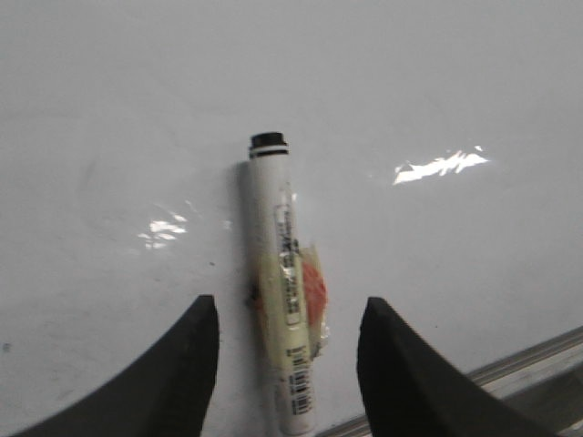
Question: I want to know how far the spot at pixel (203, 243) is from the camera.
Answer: 17.2 centimetres

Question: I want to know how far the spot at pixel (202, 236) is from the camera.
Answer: 17.2 centimetres

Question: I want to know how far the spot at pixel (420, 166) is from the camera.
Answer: 20.7 centimetres

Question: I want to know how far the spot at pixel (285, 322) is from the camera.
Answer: 16.5 centimetres

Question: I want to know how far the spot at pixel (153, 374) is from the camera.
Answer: 7.6 centimetres

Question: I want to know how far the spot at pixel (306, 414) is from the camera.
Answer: 17.0 centimetres

